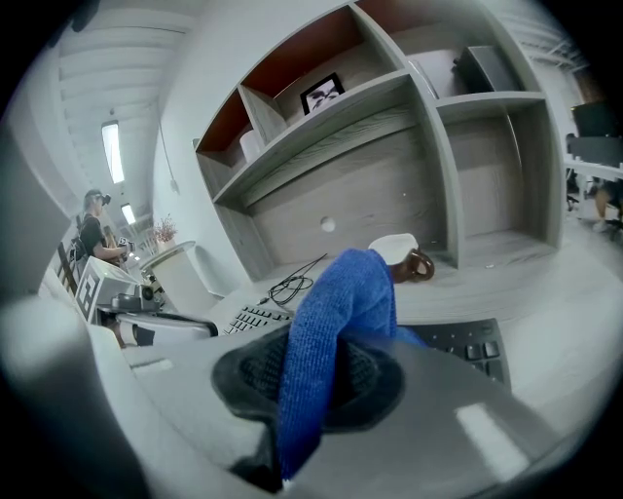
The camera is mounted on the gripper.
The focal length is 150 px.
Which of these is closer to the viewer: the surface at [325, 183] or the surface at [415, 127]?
surface at [415, 127]
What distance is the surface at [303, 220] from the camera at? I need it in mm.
482
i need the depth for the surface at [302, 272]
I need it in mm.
467
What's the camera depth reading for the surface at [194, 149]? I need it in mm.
393
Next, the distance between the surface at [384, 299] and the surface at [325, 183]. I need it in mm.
367
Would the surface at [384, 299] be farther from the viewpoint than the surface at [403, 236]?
no
